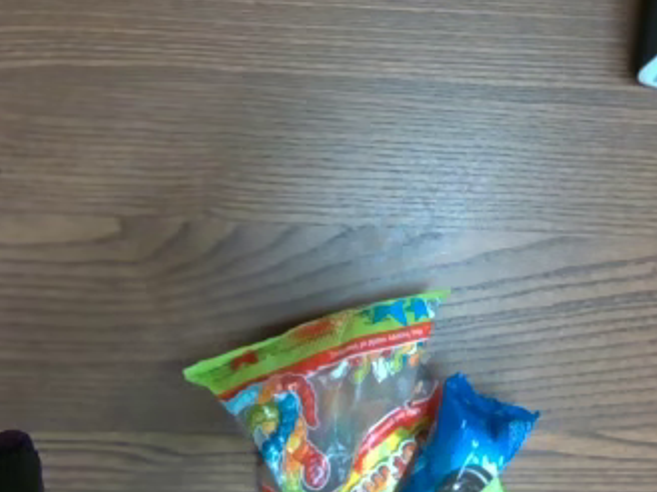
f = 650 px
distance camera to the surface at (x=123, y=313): 383 mm
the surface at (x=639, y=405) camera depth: 393 mm
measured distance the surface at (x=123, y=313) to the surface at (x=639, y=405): 318 mm
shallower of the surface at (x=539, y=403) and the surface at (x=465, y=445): the surface at (x=465, y=445)
